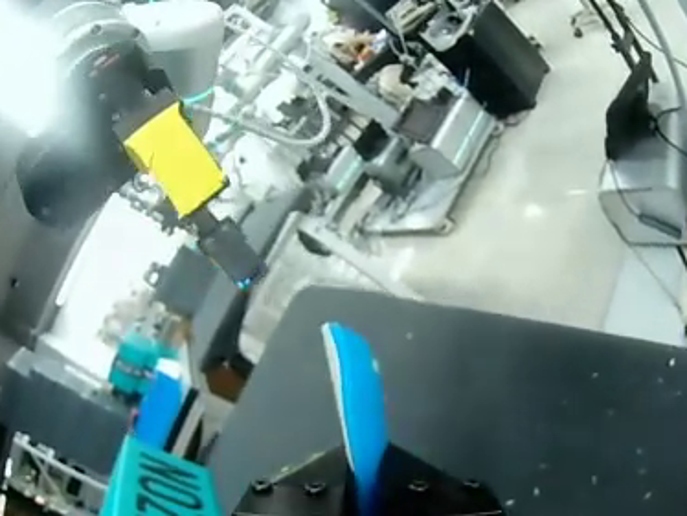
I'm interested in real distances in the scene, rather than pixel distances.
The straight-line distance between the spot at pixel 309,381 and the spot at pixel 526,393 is 0.300m.
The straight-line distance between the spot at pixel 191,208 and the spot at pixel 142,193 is 1.367m.
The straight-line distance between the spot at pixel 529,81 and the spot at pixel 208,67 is 1.965m.
